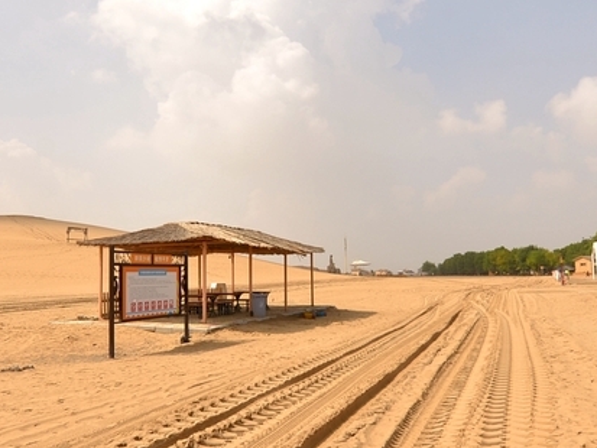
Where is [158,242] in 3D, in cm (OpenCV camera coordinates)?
(-371, 54, 1461)

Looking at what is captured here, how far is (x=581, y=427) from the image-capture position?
18.0 ft

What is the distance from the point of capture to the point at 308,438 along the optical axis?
4.97 meters

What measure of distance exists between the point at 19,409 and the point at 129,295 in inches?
201

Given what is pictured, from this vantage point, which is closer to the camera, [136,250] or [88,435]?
[88,435]

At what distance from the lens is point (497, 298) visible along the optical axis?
24912mm

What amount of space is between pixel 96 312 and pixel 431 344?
39.6 feet

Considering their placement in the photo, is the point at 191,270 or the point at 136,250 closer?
the point at 136,250

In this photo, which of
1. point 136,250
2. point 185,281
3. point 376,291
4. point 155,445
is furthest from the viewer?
point 376,291

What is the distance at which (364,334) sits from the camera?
13035 mm

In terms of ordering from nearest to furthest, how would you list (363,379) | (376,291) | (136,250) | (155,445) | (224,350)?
1. (155,445)
2. (363,379)
3. (224,350)
4. (136,250)
5. (376,291)

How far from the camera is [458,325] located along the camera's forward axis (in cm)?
1454

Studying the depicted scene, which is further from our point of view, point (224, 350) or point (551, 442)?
point (224, 350)

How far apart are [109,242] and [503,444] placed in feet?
35.2

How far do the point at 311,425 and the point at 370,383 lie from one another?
85.1 inches

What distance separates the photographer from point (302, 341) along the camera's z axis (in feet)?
39.4

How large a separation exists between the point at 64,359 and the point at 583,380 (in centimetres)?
837

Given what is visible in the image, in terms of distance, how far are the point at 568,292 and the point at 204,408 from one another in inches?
967

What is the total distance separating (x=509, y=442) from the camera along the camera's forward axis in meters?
4.94

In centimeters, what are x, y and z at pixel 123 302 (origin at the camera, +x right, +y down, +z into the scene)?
(-351, 162, 1099)

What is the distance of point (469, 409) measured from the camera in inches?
240

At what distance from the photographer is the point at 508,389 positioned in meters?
7.18

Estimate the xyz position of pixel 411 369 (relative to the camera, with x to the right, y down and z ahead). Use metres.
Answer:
(1.72, 2.27, 8.56)
